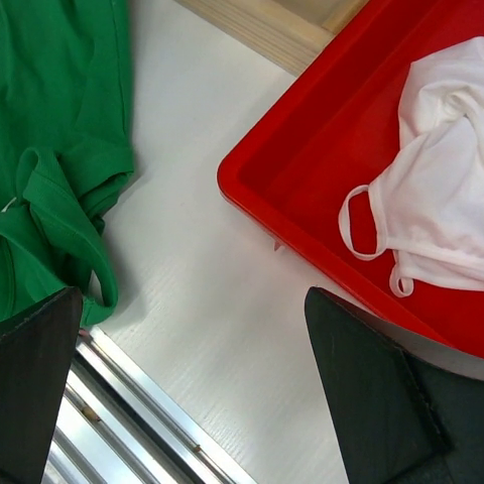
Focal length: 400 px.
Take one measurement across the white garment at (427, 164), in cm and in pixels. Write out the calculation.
True size: about 17.9 cm
Opposite edges: (427, 56), (427, 281)
Apparent size = 281 - 56 = 225 px
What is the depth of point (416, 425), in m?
0.08
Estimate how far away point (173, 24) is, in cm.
40.6
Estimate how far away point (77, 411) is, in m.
0.32
